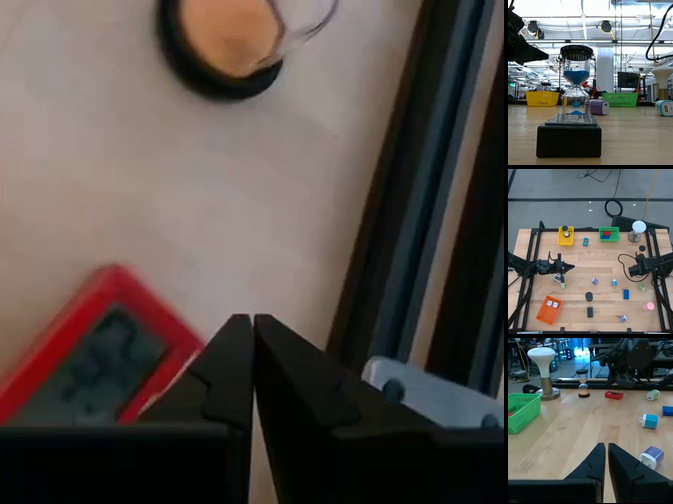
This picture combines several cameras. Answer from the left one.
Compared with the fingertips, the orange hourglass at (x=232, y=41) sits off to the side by 3 mm left.
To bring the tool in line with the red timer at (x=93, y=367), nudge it left.
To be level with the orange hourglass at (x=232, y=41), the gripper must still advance 55 mm.
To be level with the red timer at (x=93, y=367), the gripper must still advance 6 mm.
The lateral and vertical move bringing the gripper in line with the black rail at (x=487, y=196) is 109 mm right and 11 mm up.
